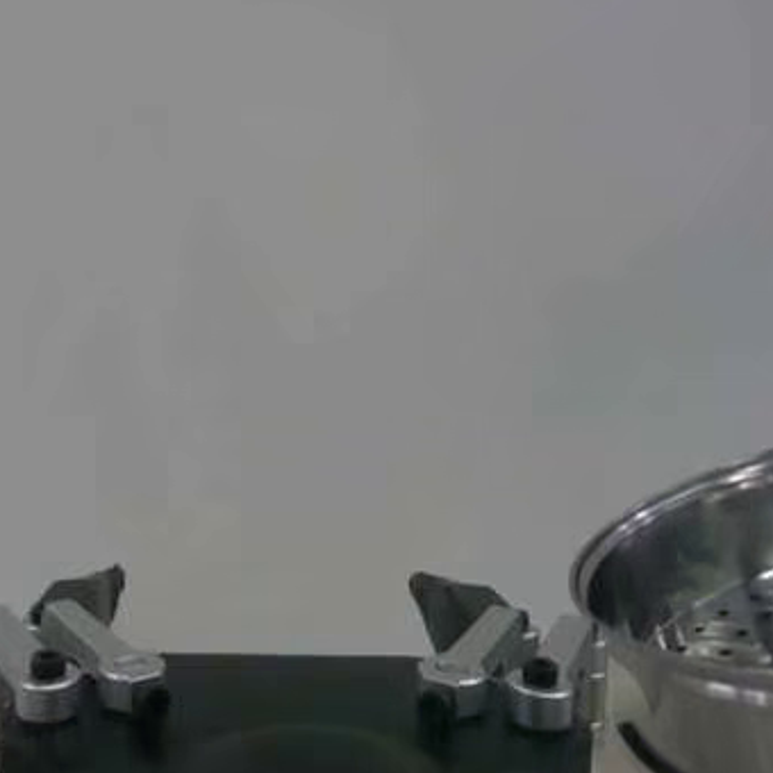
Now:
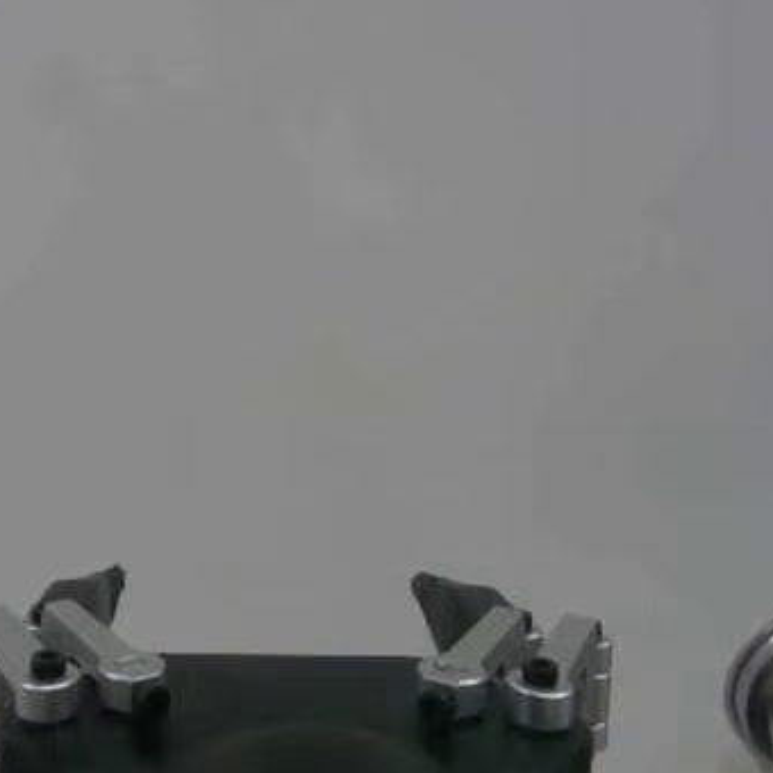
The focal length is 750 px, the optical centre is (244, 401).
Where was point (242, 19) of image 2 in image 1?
out of view
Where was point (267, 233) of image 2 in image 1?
[183, 157]
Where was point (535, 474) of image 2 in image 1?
[436, 392]
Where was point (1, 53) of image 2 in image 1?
out of view
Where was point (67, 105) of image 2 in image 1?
out of view
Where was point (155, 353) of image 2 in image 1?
[75, 277]
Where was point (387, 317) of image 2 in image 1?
[299, 241]
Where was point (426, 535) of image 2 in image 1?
[334, 452]
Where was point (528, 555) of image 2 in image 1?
[429, 469]
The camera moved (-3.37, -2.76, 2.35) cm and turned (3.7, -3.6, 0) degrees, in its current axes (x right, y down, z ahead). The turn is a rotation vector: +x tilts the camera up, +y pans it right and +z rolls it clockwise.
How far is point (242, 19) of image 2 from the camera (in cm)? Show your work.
Match in image 1: out of view, so can't triangulate
Depth: about 69.9 cm
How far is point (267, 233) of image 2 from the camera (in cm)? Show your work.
Match in image 1: (183, 157)
Lens distortion: small
With the camera's turn undone = (183, 157) rotated by (-3.7, 3.6, 0) degrees = (231, 210)
Shift in x = 231 - 267 = -36 px
Pixels from centre = 231 - 244 = -13 px
Depth = (focal length * move right - pixels from centre * move ahead) / shift = (750 * (-3.37) - (-13) * 2.35) / (-36) = (-2527.5 - (-30.55)) / (-36) = -2496.95 / (-36) = 69.4 cm
